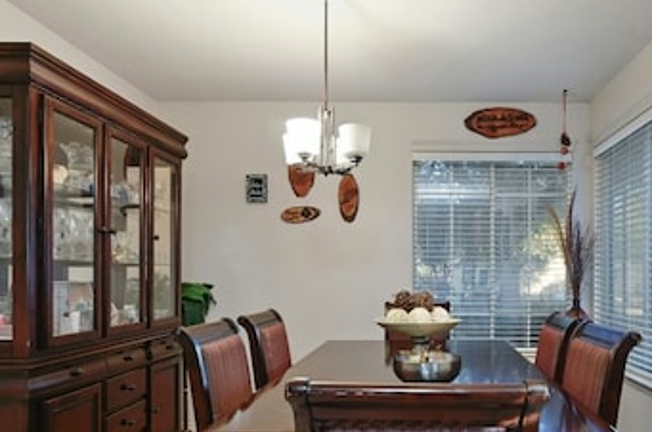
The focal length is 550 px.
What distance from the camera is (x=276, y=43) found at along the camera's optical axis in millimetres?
3242

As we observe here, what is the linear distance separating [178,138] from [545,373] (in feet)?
8.42

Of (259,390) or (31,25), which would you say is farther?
(31,25)

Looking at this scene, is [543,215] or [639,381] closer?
[639,381]

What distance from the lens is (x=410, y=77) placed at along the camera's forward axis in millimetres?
3670

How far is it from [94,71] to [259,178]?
1.25 m

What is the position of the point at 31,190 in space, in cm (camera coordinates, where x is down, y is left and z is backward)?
(-9, 115, -237)

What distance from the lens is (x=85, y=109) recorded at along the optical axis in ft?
8.92

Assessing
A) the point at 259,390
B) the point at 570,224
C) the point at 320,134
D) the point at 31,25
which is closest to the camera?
the point at 259,390

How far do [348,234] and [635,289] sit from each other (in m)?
2.04

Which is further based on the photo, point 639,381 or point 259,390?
point 639,381

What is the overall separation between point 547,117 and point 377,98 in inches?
51.2

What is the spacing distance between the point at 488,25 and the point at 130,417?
108 inches

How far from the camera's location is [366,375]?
2.11 meters

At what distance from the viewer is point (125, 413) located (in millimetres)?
2870

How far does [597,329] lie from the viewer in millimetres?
1845

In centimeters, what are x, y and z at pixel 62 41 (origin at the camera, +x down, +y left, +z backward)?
(-95, 143, -338)

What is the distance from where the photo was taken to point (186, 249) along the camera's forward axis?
438 centimetres

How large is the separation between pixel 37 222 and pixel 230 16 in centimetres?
136

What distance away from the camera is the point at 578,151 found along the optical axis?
4.03 metres

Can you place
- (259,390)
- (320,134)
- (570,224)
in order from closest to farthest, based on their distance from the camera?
(259,390) → (320,134) → (570,224)

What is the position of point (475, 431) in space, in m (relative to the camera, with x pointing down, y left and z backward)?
(0.39, -0.27, -0.94)

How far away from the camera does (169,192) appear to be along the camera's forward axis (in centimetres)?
358
